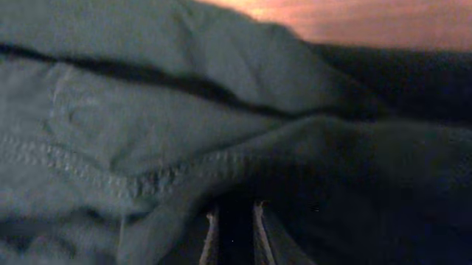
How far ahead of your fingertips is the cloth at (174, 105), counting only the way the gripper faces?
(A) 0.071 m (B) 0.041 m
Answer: (B)
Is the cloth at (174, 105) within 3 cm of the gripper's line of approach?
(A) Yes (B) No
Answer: (B)
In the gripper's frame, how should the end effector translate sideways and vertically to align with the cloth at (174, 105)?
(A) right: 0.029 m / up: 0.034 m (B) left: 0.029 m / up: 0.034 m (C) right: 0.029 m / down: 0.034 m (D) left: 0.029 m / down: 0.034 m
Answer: (B)
